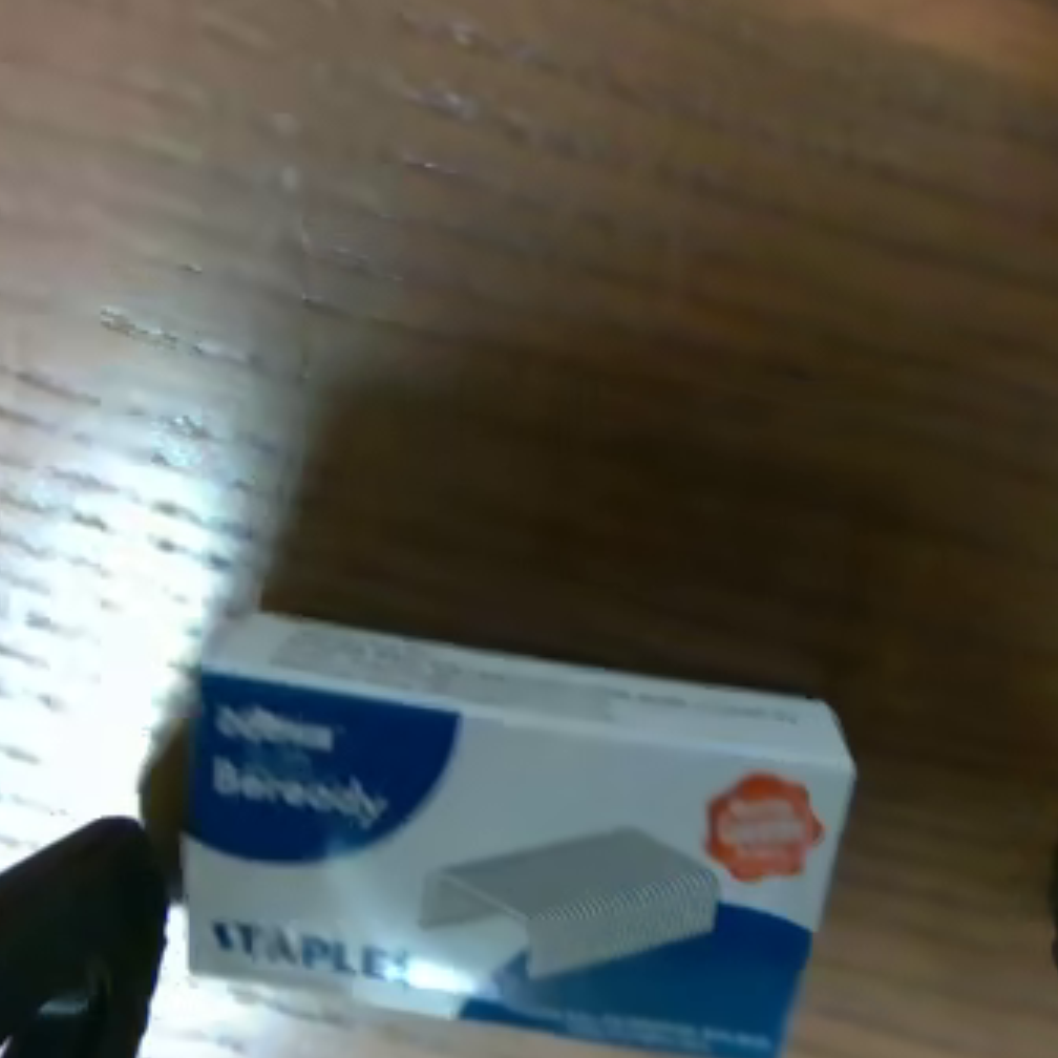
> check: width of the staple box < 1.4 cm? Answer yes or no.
no
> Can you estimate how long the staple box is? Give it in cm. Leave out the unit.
5.0
